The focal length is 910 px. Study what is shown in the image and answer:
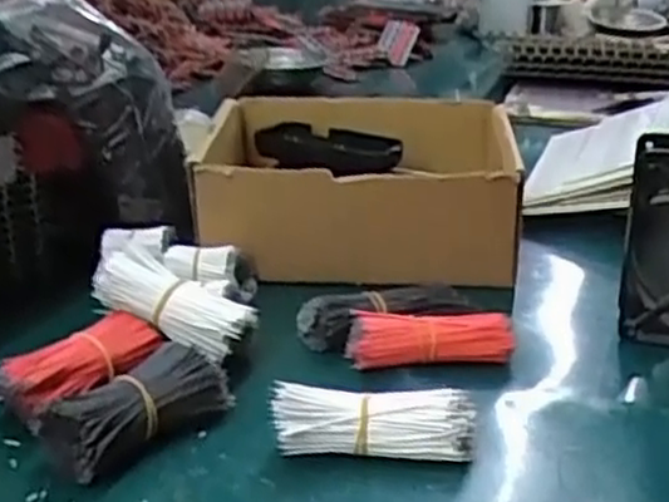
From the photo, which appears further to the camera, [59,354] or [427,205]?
[427,205]

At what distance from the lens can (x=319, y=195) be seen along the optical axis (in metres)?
0.60

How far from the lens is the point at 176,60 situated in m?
1.32

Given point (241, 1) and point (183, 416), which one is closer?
point (183, 416)

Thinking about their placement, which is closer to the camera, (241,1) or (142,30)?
(142,30)

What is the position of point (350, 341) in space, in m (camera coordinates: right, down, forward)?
(0.009, 0.053, 0.526)

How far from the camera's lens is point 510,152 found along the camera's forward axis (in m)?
0.71

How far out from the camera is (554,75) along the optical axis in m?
1.24

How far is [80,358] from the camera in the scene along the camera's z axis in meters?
0.49

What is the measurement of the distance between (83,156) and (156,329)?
0.18 m

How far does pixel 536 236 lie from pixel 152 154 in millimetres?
295

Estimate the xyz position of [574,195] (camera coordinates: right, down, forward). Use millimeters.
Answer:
(185, -43, 695)

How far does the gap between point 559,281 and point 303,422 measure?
0.902 feet

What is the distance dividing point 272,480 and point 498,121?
1.255ft

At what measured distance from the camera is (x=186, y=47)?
1430 mm

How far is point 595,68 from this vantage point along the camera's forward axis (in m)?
1.18

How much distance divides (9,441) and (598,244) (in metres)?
0.43

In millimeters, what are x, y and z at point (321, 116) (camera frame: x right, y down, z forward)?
(-10, -111, 748)

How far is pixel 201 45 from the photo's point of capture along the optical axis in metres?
1.44

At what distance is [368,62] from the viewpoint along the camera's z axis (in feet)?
4.99

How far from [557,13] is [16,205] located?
139.4cm

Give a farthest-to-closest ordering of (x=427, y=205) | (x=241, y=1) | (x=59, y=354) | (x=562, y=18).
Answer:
1. (x=241, y=1)
2. (x=562, y=18)
3. (x=427, y=205)
4. (x=59, y=354)

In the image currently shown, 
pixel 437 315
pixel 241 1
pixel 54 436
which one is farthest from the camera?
pixel 241 1
